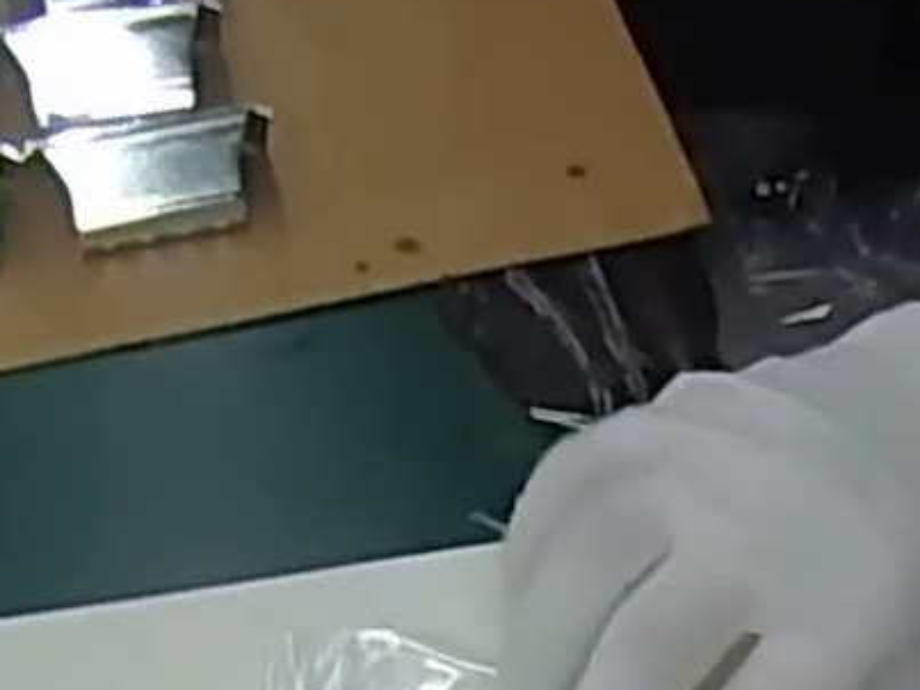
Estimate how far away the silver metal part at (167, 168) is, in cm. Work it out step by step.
Edges: (40, 155), (267, 122)
Real size ≈ 6.2 cm
Apparent size = √((267 − 40)² + (155 − 122)²) = 229 px
Focal length ≈ 1690 px
Depth = focal length × real size ÷ apparent size = 1690 × 6.2 ÷ 229 = 45.8 cm
